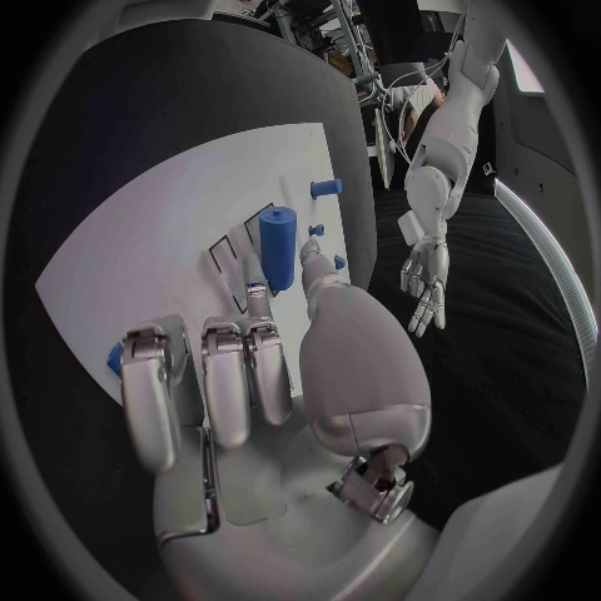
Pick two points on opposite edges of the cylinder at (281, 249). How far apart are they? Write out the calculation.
True span ≈ 2.9 cm
Opposite edges: (261, 249), (294, 249)
Span in the image = 294 - 261 = 33 px
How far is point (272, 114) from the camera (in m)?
0.161
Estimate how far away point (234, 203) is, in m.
0.139
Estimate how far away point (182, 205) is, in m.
0.103
